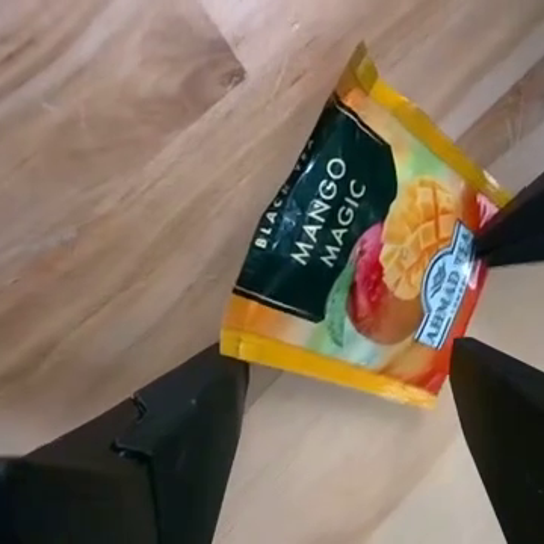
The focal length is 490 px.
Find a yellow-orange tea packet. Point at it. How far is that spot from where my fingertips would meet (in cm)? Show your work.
Where the fingertips would meet: at (357, 361), depth ≈ 11.0 cm
Yellow-orange tea packet: at (352, 241), depth ≈ 10.4 cm
Ahead = object depth - fingertip depth = 10.4 - 11.0 = -0.6 cm
Right of the fingertips ≈ -0.1 cm
Down from the fingertips ≈ -2.7 cm
Distance = √(ahead² + right² + down²) = √((-0.6)² + (-0.1)² + (-2.7)²) = 2.8 cm
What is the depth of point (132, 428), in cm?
6.4
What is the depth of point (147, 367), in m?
0.090
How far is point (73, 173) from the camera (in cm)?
7.4
